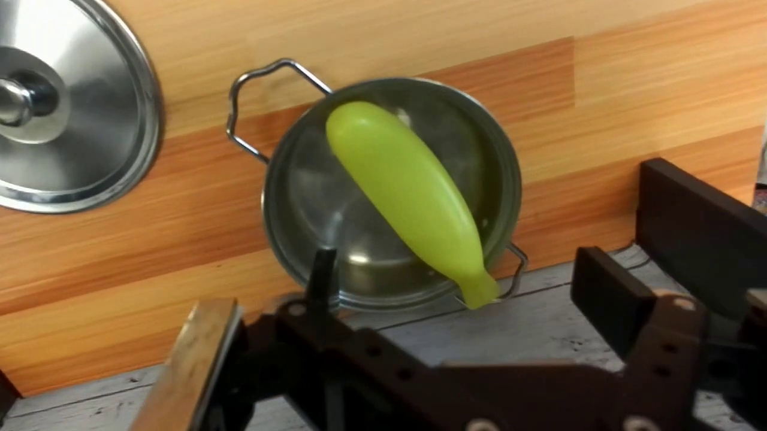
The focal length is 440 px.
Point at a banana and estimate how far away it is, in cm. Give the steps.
Location: (410, 191)
Edges: (343, 104), (498, 297)
Span in pixels = sqrt((498 - 343)**2 + (297 - 104)**2) = 248 px
Actual span ~ 10.2 cm
Depth = focal length * actual span / span in pixels = 440 * 10.2 / 248 = 18.1 cm
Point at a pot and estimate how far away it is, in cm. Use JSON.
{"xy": [312, 198], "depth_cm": 19.2}
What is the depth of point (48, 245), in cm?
19.7
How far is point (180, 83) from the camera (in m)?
0.172
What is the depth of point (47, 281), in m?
0.205
